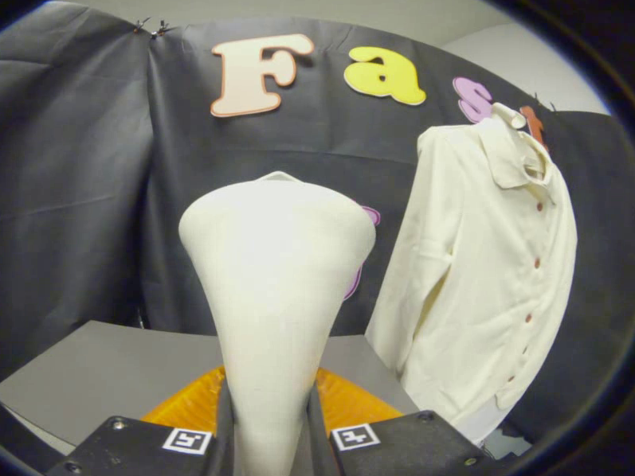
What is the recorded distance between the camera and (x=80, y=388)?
0.16 metres

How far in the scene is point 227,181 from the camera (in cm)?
53.8

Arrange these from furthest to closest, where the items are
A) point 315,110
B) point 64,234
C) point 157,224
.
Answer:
point 315,110, point 157,224, point 64,234

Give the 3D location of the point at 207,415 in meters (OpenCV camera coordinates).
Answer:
(-0.040, 0.081, 0.073)

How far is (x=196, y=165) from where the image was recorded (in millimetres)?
517

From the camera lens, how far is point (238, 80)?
1.608ft

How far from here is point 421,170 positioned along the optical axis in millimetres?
301

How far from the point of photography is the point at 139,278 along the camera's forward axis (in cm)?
46.1

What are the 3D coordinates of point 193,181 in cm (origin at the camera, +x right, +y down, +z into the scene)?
(-27.1, -15.0, 52.4)

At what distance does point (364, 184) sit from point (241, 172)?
10.83 inches

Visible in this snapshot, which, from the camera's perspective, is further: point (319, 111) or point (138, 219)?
point (319, 111)

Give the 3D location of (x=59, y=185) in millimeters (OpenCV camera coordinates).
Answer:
(-457, -127, 289)

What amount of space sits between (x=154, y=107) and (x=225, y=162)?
0.799 feet

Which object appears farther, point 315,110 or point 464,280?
point 315,110

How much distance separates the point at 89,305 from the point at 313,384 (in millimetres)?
491

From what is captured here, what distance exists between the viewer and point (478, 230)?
269mm

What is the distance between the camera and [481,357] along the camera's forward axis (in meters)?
0.27

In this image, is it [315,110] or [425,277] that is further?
[315,110]

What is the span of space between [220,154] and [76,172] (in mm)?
316

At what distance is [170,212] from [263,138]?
10.83 inches

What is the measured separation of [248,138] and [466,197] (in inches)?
17.89

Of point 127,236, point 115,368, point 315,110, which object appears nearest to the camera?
point 115,368

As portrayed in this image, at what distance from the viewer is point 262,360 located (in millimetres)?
100
